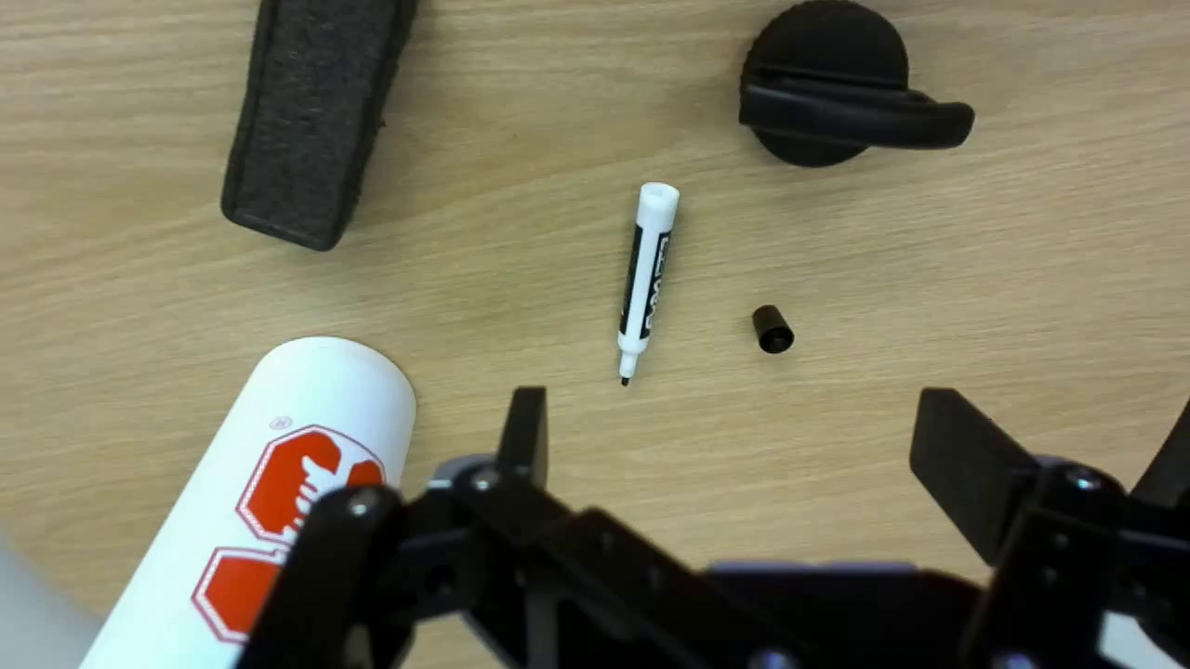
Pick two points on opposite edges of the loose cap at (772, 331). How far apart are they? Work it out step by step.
Actual size: about 2.9 cm
Edge pixels: (760, 306), (783, 352)
Apparent size = sqrt((783 - 760)^2 + (352 - 306)^2) = 51 px
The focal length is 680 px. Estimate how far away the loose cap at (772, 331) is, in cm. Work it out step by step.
Distance = focal length * actual size / apparent size = 680 * 2.9 / 51 = 38.7 cm
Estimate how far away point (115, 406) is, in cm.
38.5
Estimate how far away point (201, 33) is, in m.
0.283
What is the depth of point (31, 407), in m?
0.384
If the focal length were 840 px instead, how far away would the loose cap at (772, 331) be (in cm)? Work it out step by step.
Distance = focal length * actual size / apparent size = 840 * 2.9 / 51 = 47.8 cm
